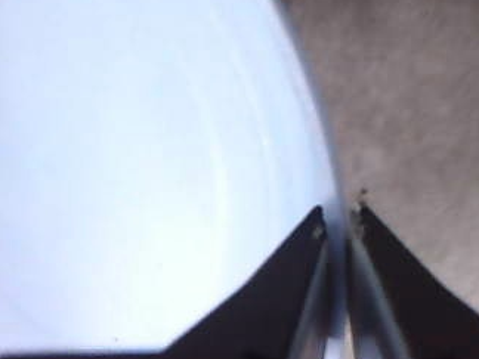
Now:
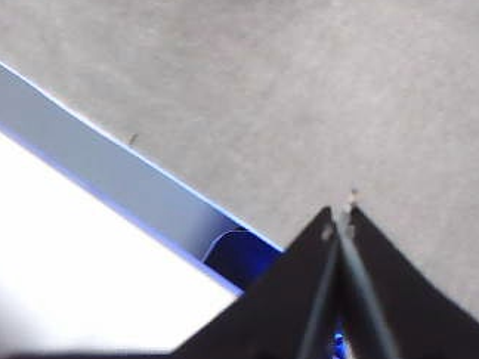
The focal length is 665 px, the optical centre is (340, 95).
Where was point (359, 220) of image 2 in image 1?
on the gripper
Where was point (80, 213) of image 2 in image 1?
out of view
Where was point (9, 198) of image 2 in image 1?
out of view
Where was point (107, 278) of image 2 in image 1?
out of view
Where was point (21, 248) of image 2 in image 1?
out of view
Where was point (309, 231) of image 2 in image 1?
on the gripper
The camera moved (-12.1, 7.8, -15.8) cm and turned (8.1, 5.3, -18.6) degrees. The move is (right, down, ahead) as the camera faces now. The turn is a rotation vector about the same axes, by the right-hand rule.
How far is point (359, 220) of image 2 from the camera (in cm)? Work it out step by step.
Same point in image 1: it moves with the camera, so can't triangulate
Estimated depth ~ 12.0 cm
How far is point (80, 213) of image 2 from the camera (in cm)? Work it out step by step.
Same point in image 1: out of view, so can't triangulate
Estimated depth ~ 46.1 cm
